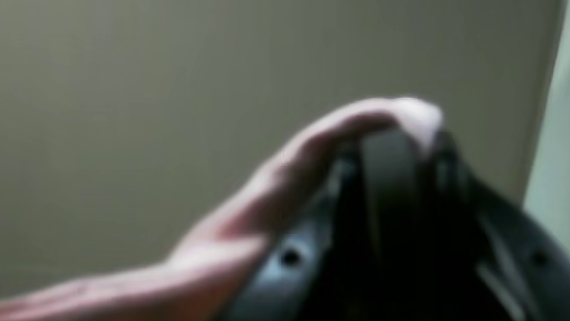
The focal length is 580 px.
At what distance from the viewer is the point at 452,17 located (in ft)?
1.32

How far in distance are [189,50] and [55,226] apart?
0.668ft

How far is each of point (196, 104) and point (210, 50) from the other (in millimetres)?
44

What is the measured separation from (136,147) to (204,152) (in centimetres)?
5.3

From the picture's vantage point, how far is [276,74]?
1.470 ft

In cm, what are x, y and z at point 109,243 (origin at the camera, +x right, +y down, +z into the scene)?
(-14.5, 7.3, 54.2)

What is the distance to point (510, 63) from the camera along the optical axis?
404 mm

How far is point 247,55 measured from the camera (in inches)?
17.67

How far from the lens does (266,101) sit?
0.46m

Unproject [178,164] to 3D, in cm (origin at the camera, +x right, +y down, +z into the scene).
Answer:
(-8.0, 0.4, 49.5)

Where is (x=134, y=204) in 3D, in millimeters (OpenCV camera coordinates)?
(-119, 38, 520)

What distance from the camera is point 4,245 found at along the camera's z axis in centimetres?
56.3

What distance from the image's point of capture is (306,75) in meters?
0.44

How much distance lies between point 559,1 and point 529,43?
3.5 centimetres

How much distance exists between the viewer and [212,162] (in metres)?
0.49

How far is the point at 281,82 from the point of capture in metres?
0.45
